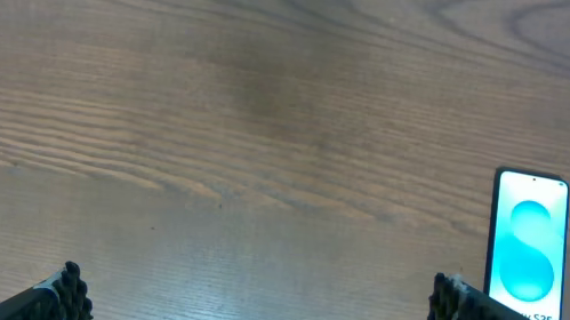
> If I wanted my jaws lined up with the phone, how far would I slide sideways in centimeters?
right 27.6
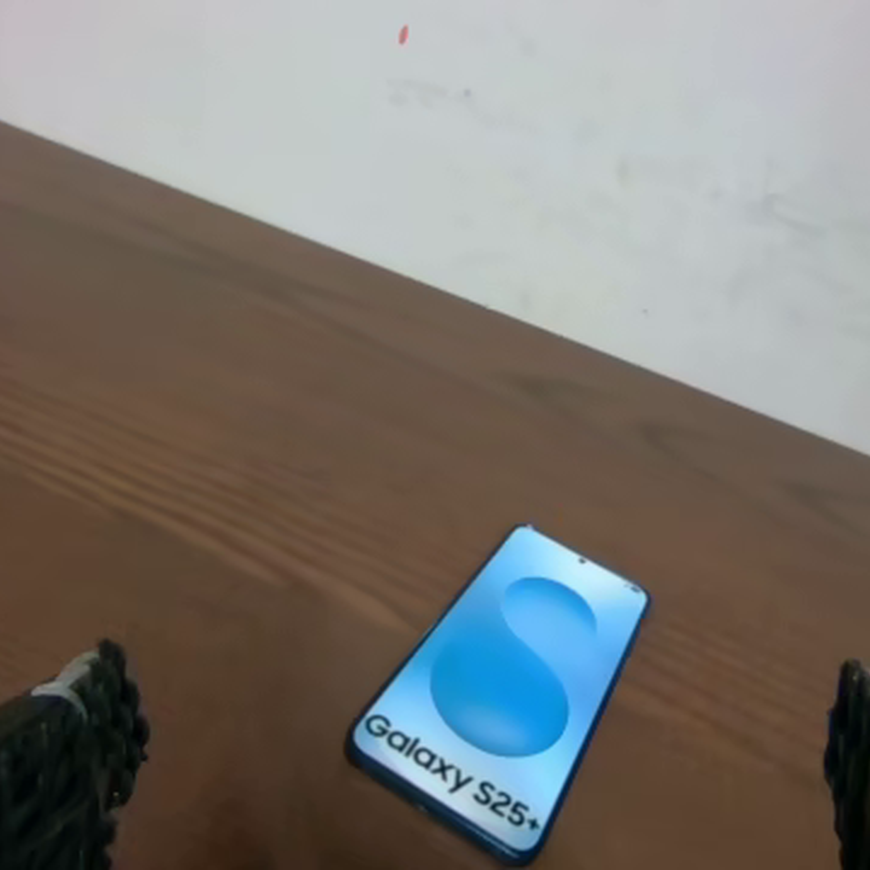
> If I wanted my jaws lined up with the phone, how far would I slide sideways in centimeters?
left 0.7
